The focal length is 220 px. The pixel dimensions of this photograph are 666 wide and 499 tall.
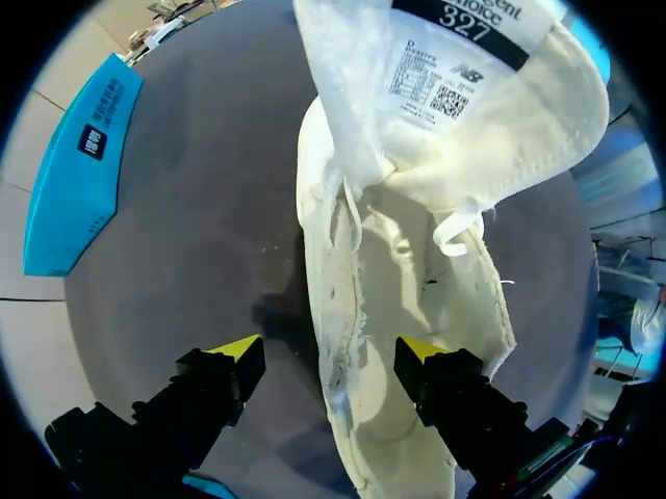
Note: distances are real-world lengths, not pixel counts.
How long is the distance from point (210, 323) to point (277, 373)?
73mm

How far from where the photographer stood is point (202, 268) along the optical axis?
0.571 ft

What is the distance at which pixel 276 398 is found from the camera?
159mm

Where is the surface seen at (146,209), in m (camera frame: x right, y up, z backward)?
(-0.216, 0.053, -0.186)

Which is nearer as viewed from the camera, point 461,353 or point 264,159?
point 461,353

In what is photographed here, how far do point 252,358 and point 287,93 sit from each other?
24.4 centimetres

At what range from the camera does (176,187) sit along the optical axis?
0.18 meters

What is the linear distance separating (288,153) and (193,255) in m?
0.13

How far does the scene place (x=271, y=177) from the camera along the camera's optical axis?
0.584 feet

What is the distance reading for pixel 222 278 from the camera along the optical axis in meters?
0.17

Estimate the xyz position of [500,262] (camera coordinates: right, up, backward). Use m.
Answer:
(0.155, -0.007, -0.158)

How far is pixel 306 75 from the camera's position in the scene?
0.19 metres

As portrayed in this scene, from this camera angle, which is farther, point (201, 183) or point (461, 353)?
point (201, 183)

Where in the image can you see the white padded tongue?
[458, 84]

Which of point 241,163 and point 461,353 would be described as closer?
point 461,353

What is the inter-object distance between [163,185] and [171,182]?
13mm

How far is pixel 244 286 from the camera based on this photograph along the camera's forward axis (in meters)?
0.17

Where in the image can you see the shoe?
(416, 261)

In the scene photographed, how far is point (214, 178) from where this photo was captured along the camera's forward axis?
0.18 metres
